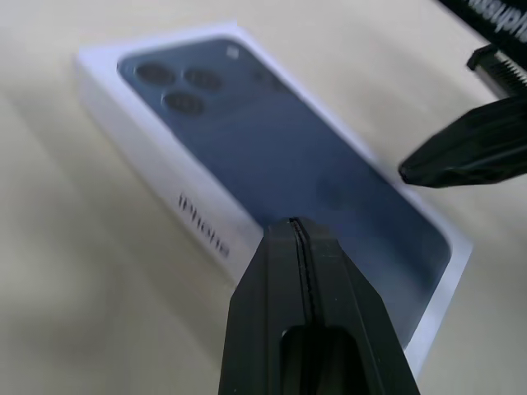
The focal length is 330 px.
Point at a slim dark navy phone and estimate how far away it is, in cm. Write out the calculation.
Position in the image: (207, 72)
Edges: (164, 48), (427, 304)
Span in pixels = sqrt((427 - 164)^2 + (304 - 48)^2) = 367 px
Real span ≈ 15.2 cm
Depth = focal length * real span / span in pixels = 330 * 15.2 / 367 = 13.7 cm
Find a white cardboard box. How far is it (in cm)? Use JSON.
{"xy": [211, 213], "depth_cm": 11.3}
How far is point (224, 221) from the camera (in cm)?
11.1
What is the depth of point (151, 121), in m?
0.12
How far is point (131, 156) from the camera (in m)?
0.13
